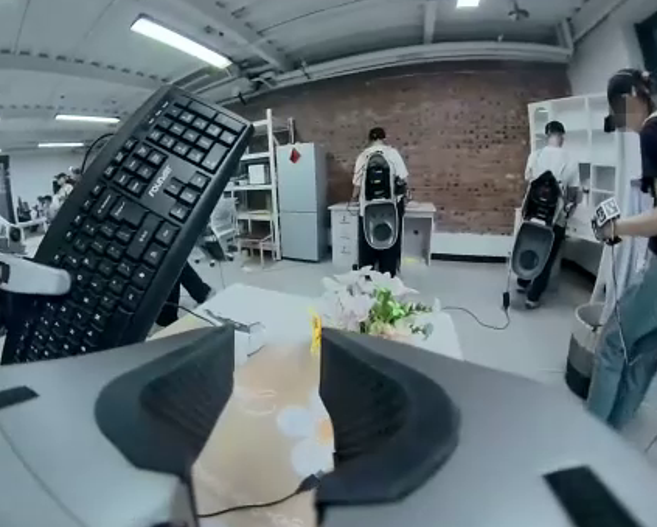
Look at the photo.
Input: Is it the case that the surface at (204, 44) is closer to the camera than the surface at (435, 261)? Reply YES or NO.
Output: YES.
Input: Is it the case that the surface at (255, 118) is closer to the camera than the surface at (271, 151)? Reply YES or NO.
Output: NO.
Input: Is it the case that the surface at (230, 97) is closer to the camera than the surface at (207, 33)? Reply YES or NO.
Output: NO.
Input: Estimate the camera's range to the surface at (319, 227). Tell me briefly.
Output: Looks like 3.07 metres.
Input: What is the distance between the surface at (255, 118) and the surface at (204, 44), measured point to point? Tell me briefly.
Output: 1.80 metres
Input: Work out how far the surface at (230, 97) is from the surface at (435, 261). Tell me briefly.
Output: roughly 4.12 metres
